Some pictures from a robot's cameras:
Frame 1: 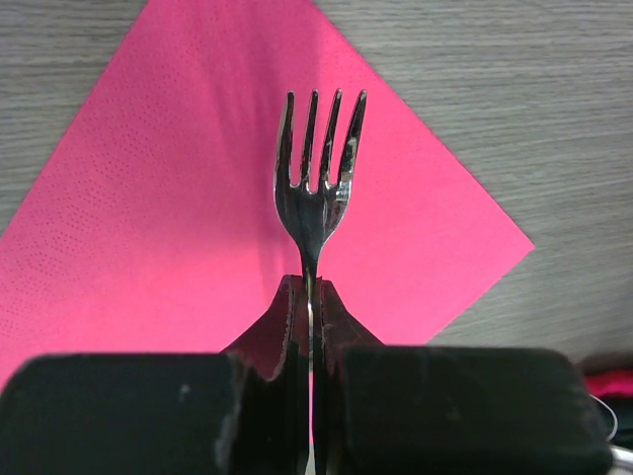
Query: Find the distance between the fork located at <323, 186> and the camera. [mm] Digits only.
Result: 128
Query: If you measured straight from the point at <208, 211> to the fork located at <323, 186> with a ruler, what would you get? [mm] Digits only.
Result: 50
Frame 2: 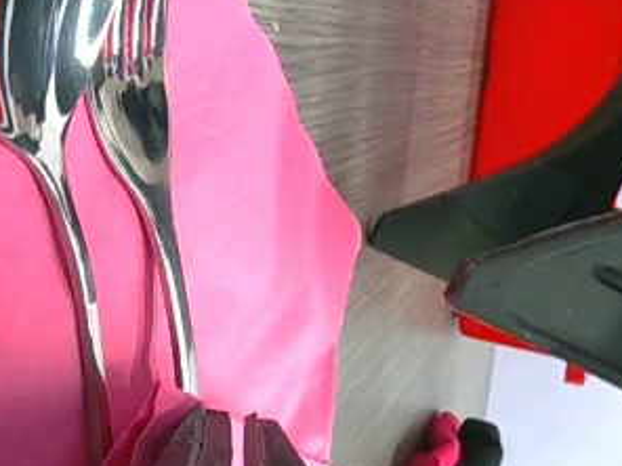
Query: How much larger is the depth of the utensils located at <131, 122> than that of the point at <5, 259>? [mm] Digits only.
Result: 21
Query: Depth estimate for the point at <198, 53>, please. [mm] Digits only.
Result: 154
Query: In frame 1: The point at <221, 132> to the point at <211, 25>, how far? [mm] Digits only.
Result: 33
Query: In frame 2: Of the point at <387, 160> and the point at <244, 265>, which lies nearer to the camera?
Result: point at <244, 265>
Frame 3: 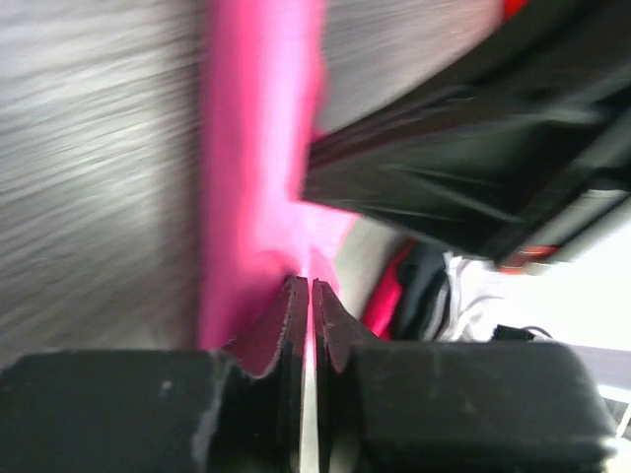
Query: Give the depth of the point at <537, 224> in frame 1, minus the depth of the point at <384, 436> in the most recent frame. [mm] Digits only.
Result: 170
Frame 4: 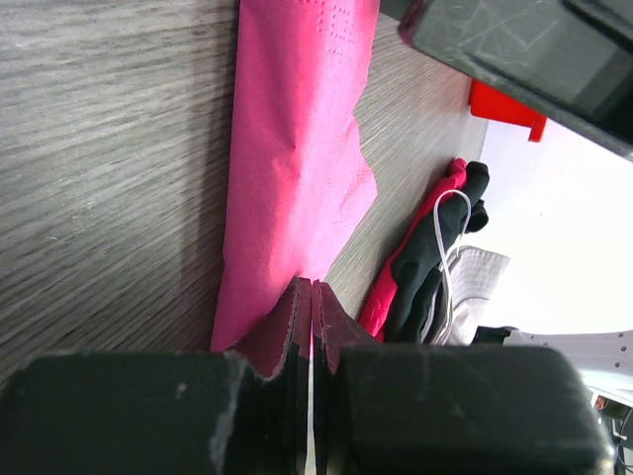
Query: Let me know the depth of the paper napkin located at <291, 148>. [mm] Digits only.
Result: 96
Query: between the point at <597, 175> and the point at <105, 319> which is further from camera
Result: point at <597, 175>
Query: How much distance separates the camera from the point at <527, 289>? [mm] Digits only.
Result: 859
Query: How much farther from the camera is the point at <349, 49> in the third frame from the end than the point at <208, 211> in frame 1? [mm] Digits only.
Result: 95
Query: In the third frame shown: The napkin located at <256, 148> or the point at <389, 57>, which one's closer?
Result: napkin located at <256, 148>
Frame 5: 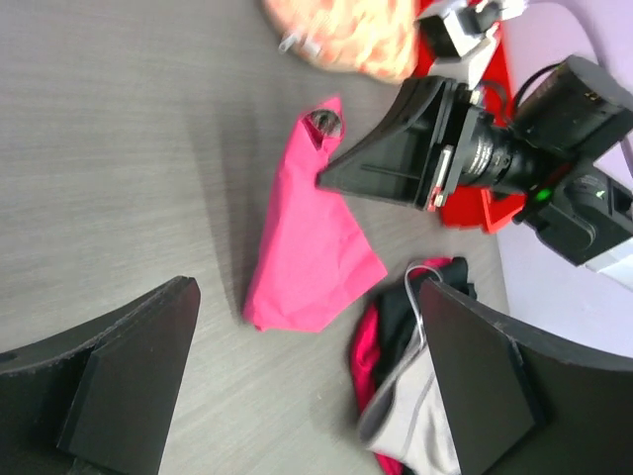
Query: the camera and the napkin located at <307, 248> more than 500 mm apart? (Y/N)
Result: N
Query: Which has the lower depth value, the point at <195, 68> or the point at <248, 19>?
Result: point at <195, 68>
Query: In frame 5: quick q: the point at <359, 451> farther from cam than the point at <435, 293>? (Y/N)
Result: Y
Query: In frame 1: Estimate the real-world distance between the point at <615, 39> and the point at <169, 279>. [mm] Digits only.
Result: 203
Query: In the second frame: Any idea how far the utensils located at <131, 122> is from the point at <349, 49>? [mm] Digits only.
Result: 128
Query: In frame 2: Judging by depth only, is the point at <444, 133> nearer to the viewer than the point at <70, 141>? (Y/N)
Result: N
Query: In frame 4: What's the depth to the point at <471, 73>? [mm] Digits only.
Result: 97
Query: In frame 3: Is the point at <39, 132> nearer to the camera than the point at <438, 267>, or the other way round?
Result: point at <39, 132>
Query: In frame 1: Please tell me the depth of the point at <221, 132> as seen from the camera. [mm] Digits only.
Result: 137
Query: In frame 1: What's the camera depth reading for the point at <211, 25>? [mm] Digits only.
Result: 119
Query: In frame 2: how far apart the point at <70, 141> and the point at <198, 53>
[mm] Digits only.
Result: 43
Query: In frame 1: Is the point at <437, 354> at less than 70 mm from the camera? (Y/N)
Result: Y
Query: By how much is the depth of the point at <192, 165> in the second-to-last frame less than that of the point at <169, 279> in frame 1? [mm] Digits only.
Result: 71
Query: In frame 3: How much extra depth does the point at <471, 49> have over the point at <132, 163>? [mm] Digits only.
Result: 30
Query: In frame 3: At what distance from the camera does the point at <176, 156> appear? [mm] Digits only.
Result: 105
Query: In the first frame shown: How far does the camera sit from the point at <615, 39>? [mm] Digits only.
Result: 155
